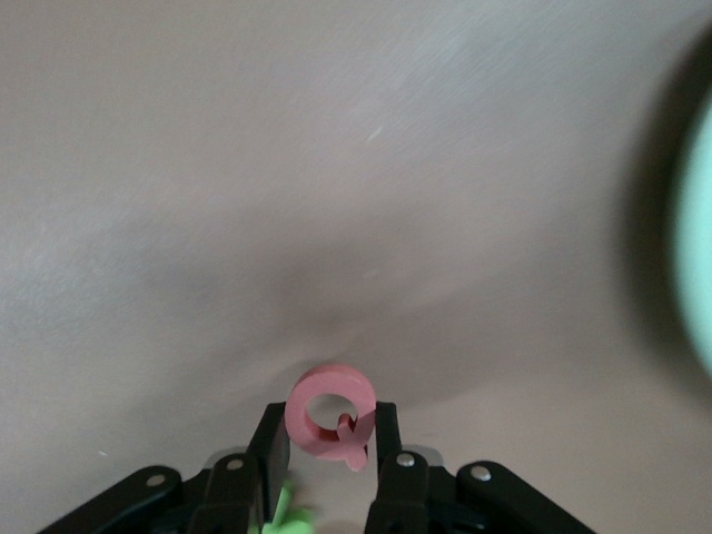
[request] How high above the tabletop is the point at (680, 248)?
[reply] Its height is 25 mm.
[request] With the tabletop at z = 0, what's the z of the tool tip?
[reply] The drop is 16 mm.
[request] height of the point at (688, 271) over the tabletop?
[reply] It's 27 mm up.
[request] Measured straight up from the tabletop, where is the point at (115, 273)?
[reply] Its height is 0 mm.
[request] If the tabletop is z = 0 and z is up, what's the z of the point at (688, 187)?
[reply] It's 25 mm up.
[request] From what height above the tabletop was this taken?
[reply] It's 165 mm up.
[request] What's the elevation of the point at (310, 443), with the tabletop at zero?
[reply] Its height is 29 mm.
